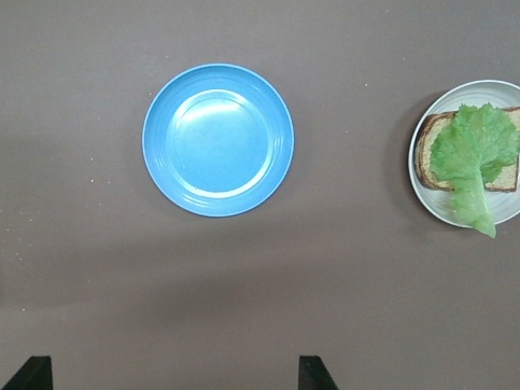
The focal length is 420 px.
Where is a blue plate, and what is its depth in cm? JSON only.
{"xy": [218, 128], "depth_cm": 56.1}
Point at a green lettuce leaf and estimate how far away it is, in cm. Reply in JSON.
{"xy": [481, 142], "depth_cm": 52.4}
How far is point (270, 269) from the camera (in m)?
0.60
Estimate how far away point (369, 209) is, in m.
0.59
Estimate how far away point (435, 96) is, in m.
0.57
